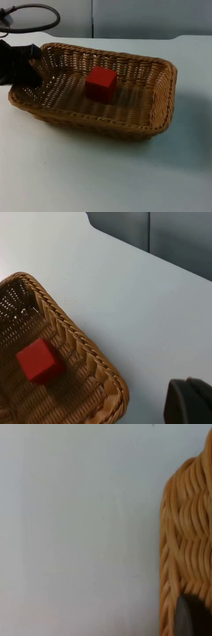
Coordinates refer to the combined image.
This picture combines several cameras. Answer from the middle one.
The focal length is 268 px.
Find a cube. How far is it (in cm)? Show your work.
Pixel: (38, 360)
Edges: (29, 345), (52, 379)
Apparent size = √((52 − 29)² + (379 − 345)²) = 41 px
Physical size ≈ 7.0 cm
Depth = focal length × physical size ÷ apparent size = 268 × 7.0 ÷ 41 = 45.8 cm
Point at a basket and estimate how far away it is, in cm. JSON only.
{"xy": [76, 340], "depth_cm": 40.3}
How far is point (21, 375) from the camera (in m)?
0.484
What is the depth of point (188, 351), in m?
0.459
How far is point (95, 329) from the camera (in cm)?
51.0
